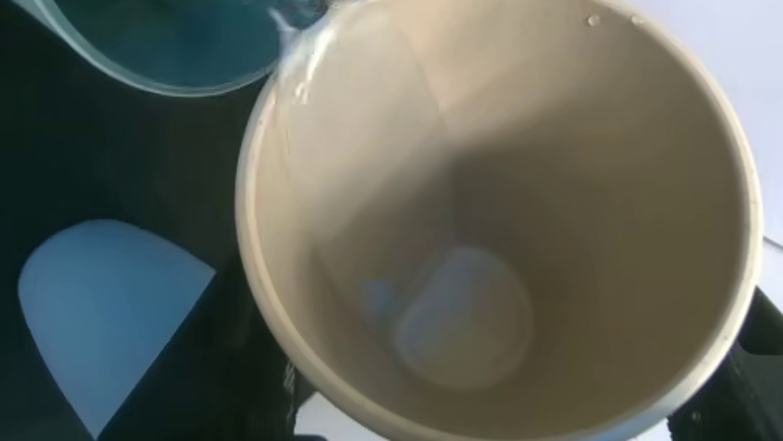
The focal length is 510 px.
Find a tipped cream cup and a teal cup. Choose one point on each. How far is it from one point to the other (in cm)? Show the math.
Tipped cream cup: pixel (495, 211), depth ≈ 13.6 cm
Teal cup: pixel (175, 8), depth ≈ 12.7 cm
Gap across the image ≈ 9.7 cm
Depth gap = 13.6 − 12.7 = 0.9 cm
Distance = √(gap across the image² + depth gap²) = √(9.7² + 0.9²) = 9.7 cm
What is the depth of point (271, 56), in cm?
11.9
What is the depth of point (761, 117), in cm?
25.2
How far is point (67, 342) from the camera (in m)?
0.19
